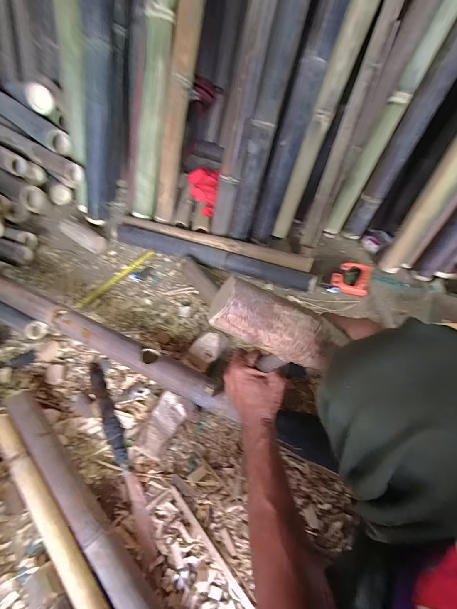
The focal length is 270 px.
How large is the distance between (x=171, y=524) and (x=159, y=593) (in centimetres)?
10.1

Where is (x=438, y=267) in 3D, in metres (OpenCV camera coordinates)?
(0.633, -0.096, 0.871)

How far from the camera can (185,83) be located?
0.791m

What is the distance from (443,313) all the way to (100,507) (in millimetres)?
996

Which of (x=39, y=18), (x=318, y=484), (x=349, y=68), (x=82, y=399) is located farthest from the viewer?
(x=39, y=18)

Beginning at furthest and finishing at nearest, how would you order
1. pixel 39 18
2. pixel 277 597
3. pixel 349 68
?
1. pixel 39 18
2. pixel 349 68
3. pixel 277 597

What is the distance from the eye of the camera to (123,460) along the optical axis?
1.723 ft

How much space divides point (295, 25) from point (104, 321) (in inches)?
31.68

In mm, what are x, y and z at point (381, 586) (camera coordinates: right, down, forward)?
(168, 312, 264)

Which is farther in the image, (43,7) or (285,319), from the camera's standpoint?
(43,7)

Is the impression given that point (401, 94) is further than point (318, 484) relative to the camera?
Yes

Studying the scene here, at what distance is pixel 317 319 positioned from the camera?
1.087 ft

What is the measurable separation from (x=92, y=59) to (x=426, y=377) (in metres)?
0.978

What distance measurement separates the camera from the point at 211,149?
1.201 m

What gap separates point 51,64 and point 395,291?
1371 millimetres

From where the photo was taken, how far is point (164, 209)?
951mm

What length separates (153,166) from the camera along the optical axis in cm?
87.5

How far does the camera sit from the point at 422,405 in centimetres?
14.2

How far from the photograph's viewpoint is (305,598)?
21.5cm

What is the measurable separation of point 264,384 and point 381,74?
0.781 meters

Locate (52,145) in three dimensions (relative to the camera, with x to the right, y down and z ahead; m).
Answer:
(-0.565, -0.490, 0.909)

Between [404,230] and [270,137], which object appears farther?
[404,230]

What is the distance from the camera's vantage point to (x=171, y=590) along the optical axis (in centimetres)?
40.8
